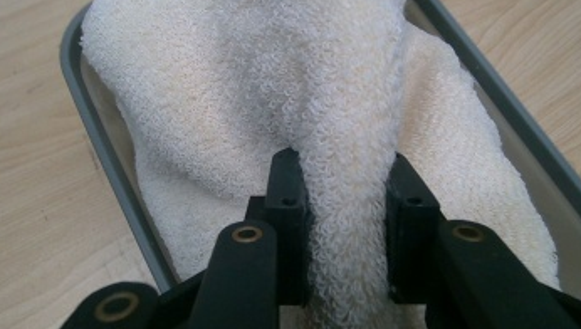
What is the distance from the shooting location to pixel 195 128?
0.115 meters

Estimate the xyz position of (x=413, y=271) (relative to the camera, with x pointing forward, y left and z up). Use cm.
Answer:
(8.0, -2.7, -2.3)

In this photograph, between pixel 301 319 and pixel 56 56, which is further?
pixel 56 56

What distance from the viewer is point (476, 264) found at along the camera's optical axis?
6.3cm

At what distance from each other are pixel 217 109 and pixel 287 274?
0.189 ft

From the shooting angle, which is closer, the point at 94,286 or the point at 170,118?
the point at 170,118

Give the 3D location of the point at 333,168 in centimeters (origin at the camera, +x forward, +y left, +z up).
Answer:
(8.6, -1.0, -0.1)

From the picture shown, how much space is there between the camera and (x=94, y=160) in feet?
0.859

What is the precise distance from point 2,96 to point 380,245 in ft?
1.018

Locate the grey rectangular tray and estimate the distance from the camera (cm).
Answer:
[120,182], 16.5 cm

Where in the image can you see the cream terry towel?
(294, 81)

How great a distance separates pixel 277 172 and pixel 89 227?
21.2cm

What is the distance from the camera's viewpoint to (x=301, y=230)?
3.11 inches

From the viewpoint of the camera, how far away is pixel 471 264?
0.063m

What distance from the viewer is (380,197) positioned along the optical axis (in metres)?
0.086

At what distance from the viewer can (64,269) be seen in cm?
24.2

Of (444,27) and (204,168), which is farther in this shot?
(444,27)

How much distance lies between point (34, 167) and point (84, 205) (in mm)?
48

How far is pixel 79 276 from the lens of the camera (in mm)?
241
